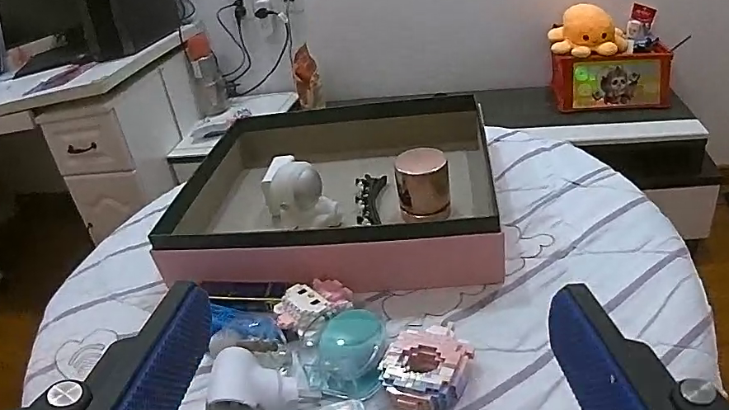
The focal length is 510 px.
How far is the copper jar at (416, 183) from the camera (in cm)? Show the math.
Actual size ≈ 4.5 cm
Endpoints: (396, 185), (449, 181)
Apparent size = sqrt((449 - 396)^2 + (185 - 181)^2) = 53 px
Distance from the camera = focal length * actual size / apparent size = 510 * 4.5 / 53 = 43.3 cm
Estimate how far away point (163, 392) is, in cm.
8.4
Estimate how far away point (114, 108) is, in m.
1.173
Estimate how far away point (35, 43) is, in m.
1.683
